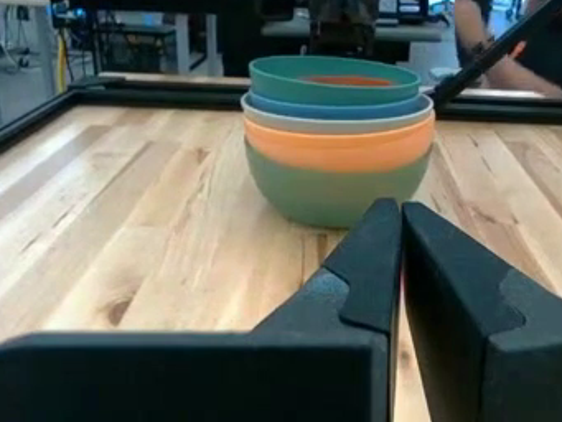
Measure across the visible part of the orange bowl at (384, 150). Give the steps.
Actual span: about 14.7 cm
Edge pixels: (255, 147), (431, 142)
Span in pixels = sqrt((431 - 255)^2 + (147 - 142)^2) = 176 px
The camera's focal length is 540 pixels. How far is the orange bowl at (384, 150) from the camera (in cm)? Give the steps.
Distance = focal length * actual span / span in pixels = 540 * 14.7 / 176 = 45.1 cm
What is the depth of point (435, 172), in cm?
59.6
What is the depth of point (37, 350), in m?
0.034
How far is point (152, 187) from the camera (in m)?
0.526
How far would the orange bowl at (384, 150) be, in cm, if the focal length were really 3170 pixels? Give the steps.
Distance = focal length * actual span / span in pixels = 3170 * 14.7 / 176 = 264.8 cm
